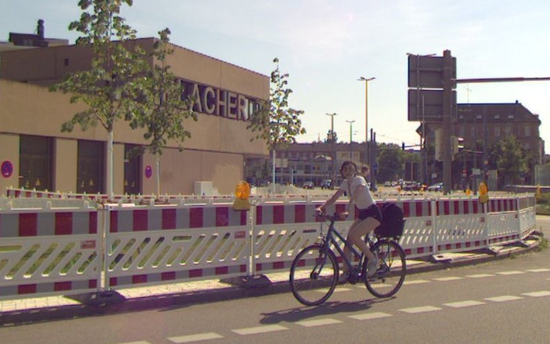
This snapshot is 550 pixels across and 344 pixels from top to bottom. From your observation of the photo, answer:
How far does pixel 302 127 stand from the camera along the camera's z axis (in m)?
25.9

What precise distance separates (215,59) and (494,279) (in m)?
28.4

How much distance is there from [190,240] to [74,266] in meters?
6.34

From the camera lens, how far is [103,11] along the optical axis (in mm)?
12950

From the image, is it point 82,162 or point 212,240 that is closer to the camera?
point 212,240

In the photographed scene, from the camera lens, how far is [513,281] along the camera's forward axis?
9774mm

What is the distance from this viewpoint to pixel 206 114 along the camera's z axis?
35.7 m

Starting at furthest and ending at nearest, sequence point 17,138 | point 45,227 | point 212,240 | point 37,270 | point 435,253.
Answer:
point 17,138, point 212,240, point 435,253, point 37,270, point 45,227

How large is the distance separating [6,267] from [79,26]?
4452mm

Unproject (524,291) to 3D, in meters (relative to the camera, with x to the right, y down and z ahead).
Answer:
(3.14, 1.44, 8.89)

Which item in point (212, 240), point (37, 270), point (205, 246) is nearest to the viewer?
point (37, 270)

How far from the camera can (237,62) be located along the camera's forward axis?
39.0 m

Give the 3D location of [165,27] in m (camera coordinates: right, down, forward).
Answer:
(-3.06, -3.87, 19.30)

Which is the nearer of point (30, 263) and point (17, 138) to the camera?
point (30, 263)

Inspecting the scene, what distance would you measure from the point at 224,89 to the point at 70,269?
90.2ft

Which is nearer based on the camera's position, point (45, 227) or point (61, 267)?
point (45, 227)

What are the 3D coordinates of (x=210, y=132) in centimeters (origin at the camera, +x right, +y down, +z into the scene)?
(-337, -197, 3602)

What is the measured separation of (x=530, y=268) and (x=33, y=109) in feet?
60.4

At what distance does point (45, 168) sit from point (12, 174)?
203 centimetres

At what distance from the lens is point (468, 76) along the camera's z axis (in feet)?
86.1

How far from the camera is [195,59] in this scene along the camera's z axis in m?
34.6

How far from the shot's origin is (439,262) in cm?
1230

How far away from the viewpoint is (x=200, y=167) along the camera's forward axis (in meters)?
35.2
